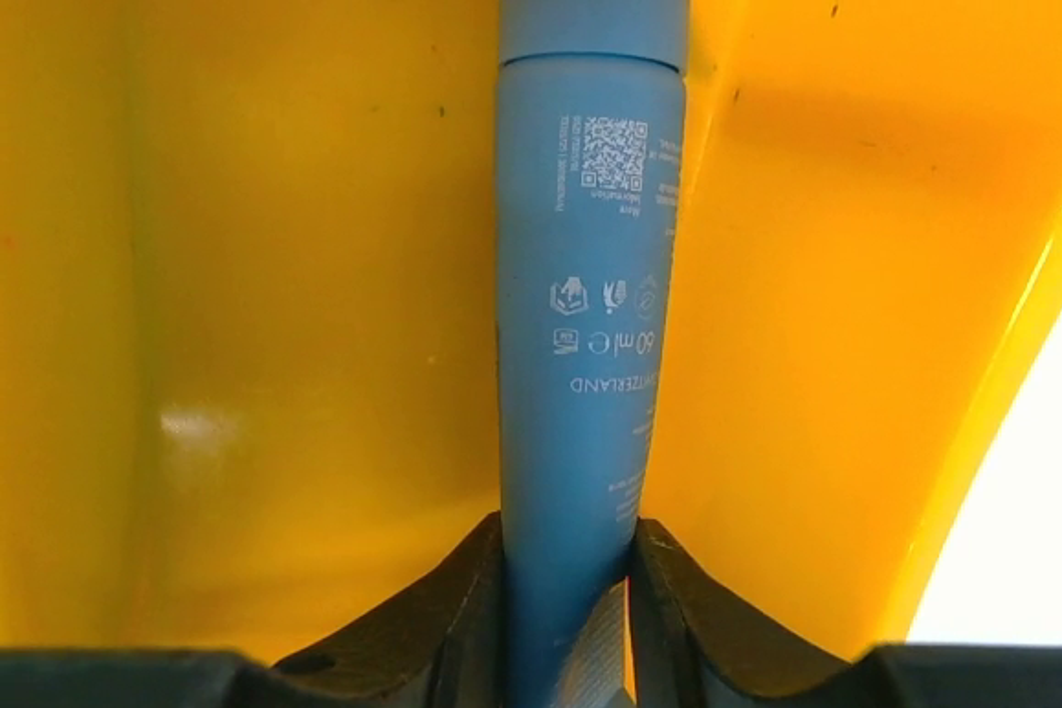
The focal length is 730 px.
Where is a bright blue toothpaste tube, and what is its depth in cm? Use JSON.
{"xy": [589, 83], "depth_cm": 9.3}
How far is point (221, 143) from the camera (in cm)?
11.2
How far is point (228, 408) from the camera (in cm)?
13.0
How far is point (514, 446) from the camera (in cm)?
11.4
